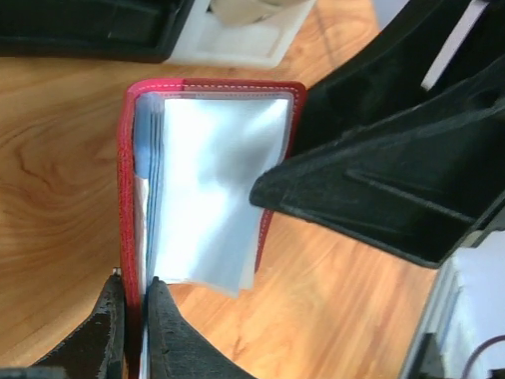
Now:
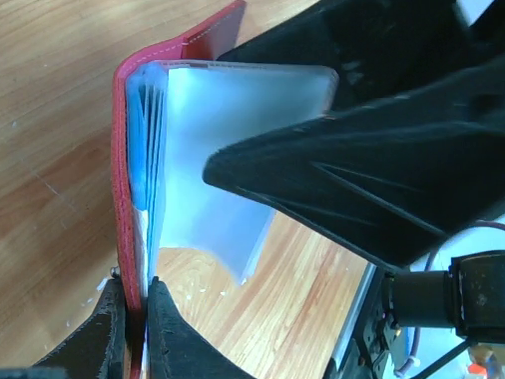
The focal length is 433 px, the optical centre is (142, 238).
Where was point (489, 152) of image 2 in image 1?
moved
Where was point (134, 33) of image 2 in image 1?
hidden
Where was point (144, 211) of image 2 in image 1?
moved
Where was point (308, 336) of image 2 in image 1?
out of view
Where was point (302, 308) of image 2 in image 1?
out of view
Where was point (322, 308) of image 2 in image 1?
out of view
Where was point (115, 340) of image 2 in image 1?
on the gripper
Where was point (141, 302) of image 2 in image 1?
on the gripper
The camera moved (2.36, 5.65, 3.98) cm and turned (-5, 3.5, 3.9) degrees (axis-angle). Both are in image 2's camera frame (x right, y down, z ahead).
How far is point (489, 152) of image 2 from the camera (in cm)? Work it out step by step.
In image 1: it moved, so can't triangulate
Depth by eye: about 12.0 cm
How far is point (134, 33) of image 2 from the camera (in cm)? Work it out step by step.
In image 1: hidden, so can't triangulate
Depth by eye: about 24.3 cm
